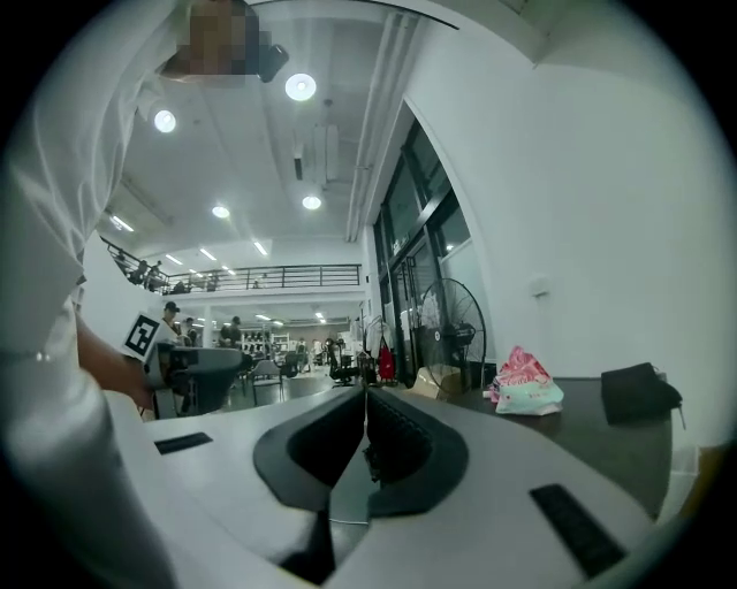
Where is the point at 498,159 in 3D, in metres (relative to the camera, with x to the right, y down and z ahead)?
(0.871, -0.956, 0.818)

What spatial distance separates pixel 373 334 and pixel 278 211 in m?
4.773

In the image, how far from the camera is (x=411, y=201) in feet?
10.056

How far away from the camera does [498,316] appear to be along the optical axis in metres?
1.015

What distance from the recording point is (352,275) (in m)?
5.904

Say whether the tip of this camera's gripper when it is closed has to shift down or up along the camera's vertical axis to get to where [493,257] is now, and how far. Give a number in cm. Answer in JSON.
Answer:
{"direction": "up", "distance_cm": 35.6}

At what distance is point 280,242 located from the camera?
5.909 meters

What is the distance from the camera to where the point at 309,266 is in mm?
5733

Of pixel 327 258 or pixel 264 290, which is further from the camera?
pixel 327 258

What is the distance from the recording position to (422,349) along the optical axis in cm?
274.5

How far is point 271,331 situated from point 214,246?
431.2 centimetres

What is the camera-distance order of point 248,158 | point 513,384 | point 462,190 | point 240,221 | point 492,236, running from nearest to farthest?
point 513,384
point 492,236
point 462,190
point 248,158
point 240,221

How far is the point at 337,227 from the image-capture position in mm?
5901

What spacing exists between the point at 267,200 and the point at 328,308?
3.956 metres

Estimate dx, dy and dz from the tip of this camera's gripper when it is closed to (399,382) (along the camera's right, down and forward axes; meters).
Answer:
(0.667, 1.686, 3.425)

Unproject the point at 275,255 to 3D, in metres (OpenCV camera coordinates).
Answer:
(-3.291, -1.627, 5.715)

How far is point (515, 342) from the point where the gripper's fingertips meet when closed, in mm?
1209

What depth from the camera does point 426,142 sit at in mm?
2266

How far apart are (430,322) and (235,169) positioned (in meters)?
5.760

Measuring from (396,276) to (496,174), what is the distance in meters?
3.088

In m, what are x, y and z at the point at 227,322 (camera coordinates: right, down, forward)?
(-4.988, 0.750, 5.213)

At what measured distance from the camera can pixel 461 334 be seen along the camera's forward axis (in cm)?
108.9

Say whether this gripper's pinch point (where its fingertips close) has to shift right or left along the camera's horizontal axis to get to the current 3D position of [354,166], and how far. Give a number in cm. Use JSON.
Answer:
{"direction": "left", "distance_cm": 35.3}

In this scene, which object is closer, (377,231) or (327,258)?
(377,231)

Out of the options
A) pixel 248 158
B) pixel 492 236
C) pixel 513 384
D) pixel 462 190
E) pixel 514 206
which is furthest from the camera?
pixel 248 158

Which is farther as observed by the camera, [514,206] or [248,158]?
[248,158]

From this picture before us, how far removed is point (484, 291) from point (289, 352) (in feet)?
18.192
